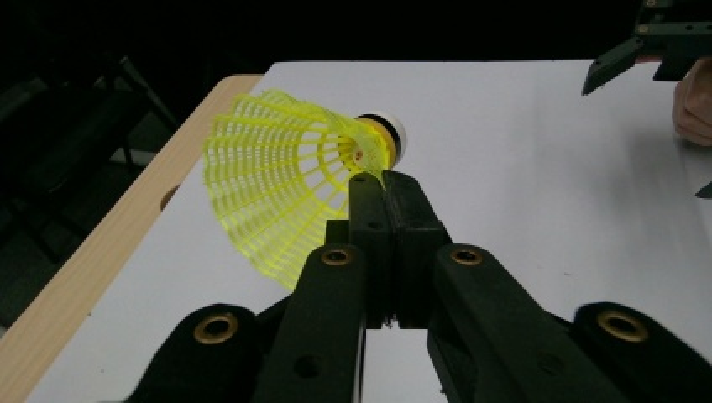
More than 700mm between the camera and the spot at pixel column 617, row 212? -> No
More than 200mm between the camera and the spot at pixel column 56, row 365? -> Yes
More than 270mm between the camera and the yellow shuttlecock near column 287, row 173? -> No
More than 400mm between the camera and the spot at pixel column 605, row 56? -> No
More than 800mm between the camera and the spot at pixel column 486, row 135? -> No
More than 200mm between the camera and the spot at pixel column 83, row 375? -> Yes
